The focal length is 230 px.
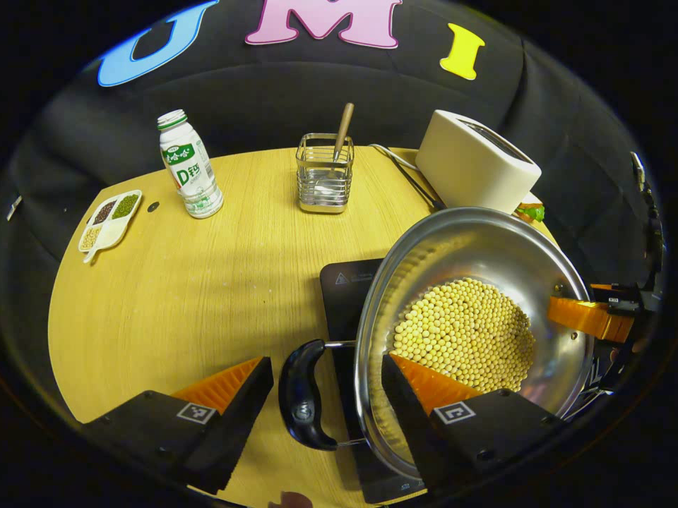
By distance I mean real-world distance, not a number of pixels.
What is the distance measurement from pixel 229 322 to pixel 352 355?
0.15 m

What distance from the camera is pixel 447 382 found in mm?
91

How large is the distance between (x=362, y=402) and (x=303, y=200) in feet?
0.95

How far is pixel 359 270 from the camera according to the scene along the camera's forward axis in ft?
0.70

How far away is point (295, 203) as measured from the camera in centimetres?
34.9

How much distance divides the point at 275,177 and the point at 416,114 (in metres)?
0.40

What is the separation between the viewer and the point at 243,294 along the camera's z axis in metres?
0.25

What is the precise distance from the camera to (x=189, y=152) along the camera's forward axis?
217 millimetres

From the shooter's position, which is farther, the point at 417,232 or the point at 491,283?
the point at 491,283

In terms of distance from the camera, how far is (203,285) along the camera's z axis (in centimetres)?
24.6

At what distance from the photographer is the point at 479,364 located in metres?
0.16

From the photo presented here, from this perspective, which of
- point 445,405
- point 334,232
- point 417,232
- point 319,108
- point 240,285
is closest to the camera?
point 445,405

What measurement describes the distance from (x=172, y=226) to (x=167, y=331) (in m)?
0.20

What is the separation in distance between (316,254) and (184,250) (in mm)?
196

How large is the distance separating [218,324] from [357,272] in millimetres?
168

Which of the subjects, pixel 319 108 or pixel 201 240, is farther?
pixel 319 108

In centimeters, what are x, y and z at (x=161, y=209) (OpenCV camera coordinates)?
(-32.9, -9.9, 32.0)

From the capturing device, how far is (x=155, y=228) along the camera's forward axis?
0.959 feet

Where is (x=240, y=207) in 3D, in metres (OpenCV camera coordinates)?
(-0.159, -0.088, 0.337)

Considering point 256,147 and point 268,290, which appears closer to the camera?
point 268,290

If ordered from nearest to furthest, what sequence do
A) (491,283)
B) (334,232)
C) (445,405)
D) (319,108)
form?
(445,405), (491,283), (334,232), (319,108)

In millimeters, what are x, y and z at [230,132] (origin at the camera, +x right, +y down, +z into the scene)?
(-257, -339, 432)

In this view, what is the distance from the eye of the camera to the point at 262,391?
10.5 cm
